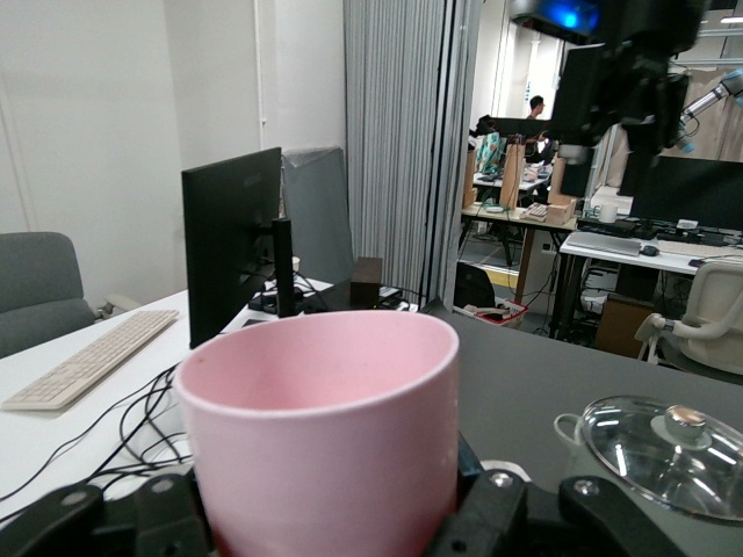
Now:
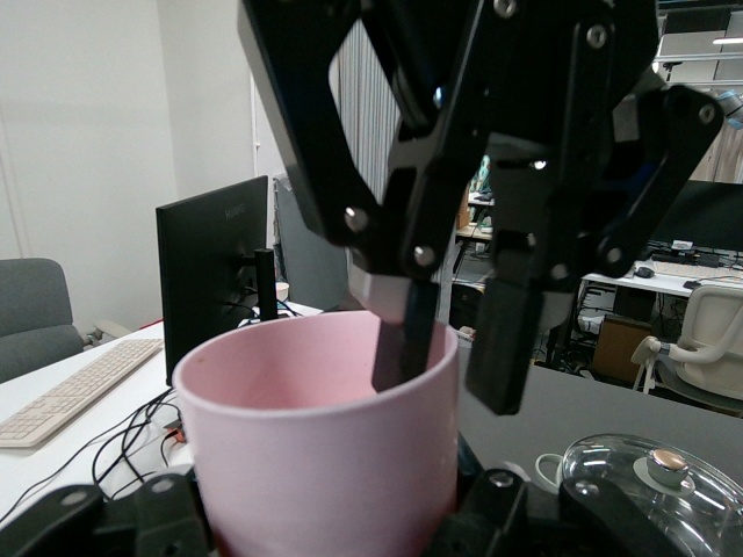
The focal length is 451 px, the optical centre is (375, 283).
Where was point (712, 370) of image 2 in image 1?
[715, 346]
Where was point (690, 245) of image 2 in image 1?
[695, 224]
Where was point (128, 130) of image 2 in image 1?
[132, 105]
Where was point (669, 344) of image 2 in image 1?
[673, 320]
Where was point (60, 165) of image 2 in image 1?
[66, 139]
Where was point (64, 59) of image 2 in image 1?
[67, 30]
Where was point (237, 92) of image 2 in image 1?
[243, 66]
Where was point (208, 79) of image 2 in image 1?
[213, 53]
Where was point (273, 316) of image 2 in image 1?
[288, 290]
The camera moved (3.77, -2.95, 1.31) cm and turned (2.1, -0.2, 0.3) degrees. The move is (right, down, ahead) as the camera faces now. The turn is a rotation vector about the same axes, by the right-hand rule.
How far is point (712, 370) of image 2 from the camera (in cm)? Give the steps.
Match in image 1: (715, 346)
Lens distortion: small
With the camera's turn undone = (715, 346) rotated by (-2.1, 0.2, -0.3) degrees = (720, 361)
Disparity in y = 361 - 370 = -9 px, too small to triangulate
Depth: about 164.4 cm
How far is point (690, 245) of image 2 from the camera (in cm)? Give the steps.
Match in image 1: (695, 224)
Lens distortion: small
With the camera's turn undone = (695, 224) rotated by (-2.1, 0.2, -0.3) degrees = (696, 239)
Disparity in x = 696 - 690 = 6 px, too small to triangulate
Depth: about 226.9 cm
